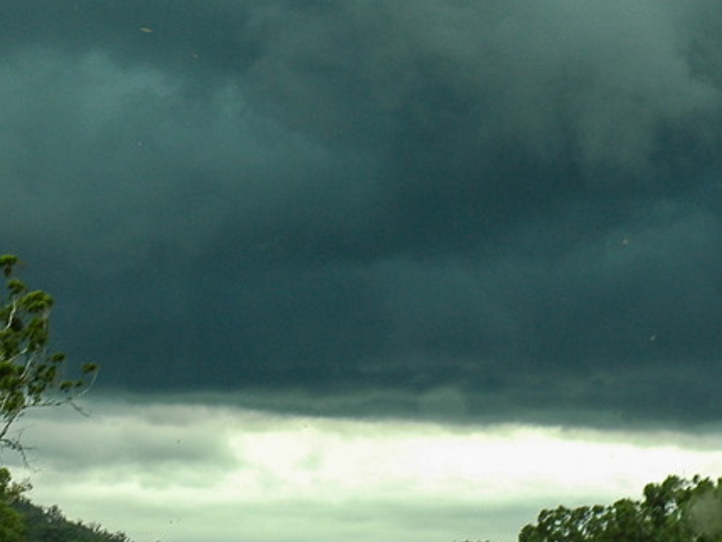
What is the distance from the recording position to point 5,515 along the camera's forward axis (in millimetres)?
77494

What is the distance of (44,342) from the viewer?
236ft

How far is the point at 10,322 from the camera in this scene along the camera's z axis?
70657 mm

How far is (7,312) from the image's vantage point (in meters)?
70.2

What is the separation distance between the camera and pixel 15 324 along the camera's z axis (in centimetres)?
7096
